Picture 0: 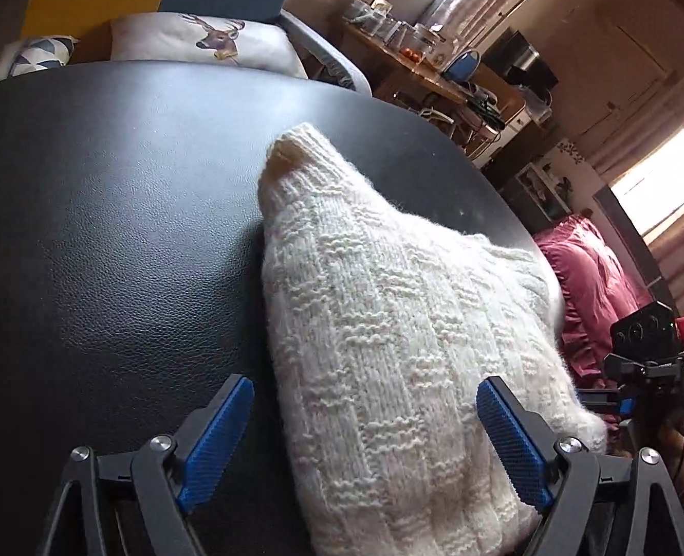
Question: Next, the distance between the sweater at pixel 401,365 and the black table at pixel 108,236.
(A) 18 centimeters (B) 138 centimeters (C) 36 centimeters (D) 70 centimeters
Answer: (A)

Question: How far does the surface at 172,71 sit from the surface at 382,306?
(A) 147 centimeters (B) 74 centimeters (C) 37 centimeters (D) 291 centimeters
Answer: (C)

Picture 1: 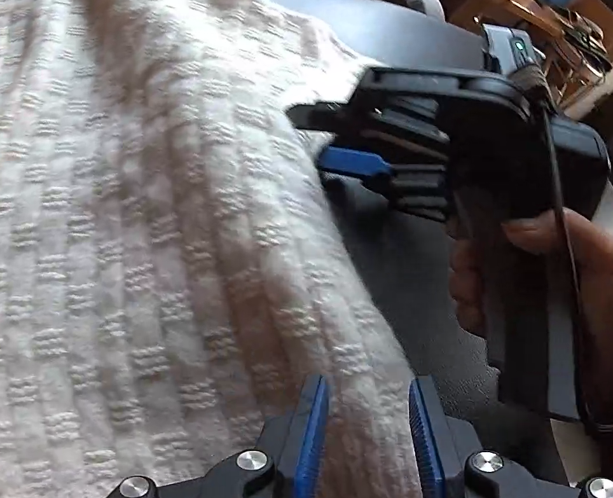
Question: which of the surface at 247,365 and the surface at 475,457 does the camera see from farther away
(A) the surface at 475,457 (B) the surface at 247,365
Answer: (B)

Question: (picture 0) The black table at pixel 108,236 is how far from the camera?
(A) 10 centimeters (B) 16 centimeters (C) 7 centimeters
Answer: (B)

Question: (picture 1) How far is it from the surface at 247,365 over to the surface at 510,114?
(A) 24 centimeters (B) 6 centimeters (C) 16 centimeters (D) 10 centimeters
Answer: (C)

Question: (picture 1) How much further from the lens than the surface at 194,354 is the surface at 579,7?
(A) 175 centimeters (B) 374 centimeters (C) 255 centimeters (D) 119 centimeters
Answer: (D)

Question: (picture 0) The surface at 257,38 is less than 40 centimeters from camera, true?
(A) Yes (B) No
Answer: (B)

